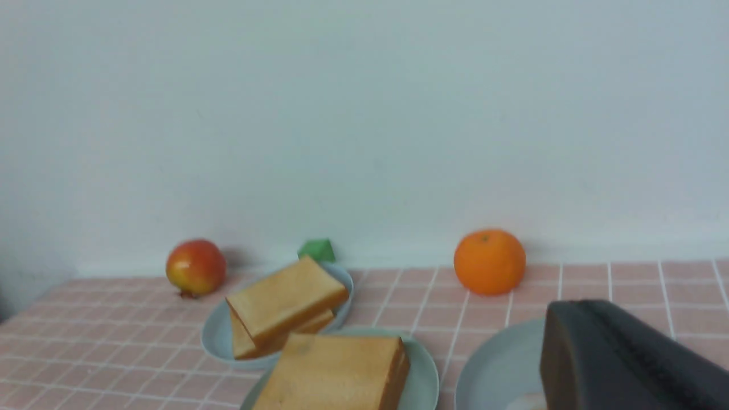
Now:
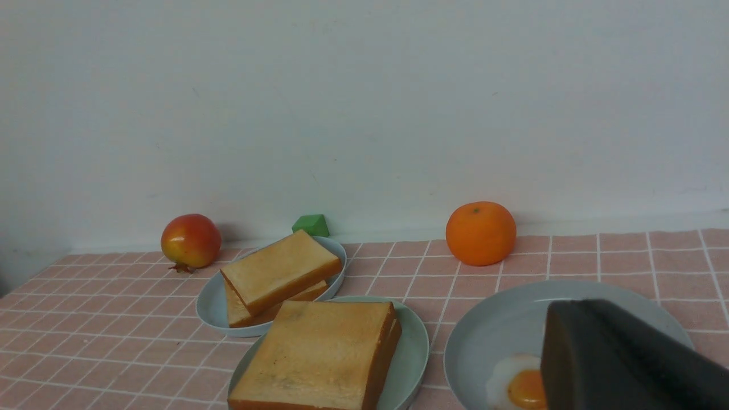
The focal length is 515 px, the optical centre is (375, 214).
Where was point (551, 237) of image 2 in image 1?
[561, 265]
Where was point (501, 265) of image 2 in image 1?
[511, 295]
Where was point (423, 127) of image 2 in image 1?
[430, 154]
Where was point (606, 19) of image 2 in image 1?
[615, 49]
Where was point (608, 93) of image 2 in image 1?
[618, 122]
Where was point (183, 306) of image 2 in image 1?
[188, 336]
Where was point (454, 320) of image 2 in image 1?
[464, 355]
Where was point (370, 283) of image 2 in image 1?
[377, 313]
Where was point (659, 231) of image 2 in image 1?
[671, 261]
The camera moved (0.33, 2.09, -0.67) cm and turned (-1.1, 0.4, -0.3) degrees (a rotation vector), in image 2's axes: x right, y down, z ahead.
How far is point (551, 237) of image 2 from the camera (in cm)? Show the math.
Match in image 1: (561, 265)
Lens distortion: small
With the camera's turn undone = (561, 265) rotated by (1.1, -0.4, 0.3) degrees = (556, 256)
Parallax in y = 256 - 237 = 19 px
Pixels from centre = 256 - 214 = 42 px
Depth = (focal length · move down - pixels from centre · move ahead) / parallax = (515 · 2.09 - 42 · (-0.67)) / 19 = (1076.35 - (-28.14)) / 19 = 1104.49 / 19 = 58.1 cm
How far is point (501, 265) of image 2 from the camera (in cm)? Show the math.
Match in image 1: (511, 295)
Lens distortion: small
With the camera's turn undone = (511, 295) rotated by (1.1, -0.4, 0.3) degrees = (506, 285)
Parallax in y = 285 - 265 = 20 px
Pixels from centre = 285 - 214 = 71 px
Depth = (focal length · move down - pixels from centre · move ahead) / parallax = (515 · 2.09 - 71 · (-0.67)) / 20 = (1076.35 - (-47.57)) / 20 = 1123.92 / 20 = 56.2 cm
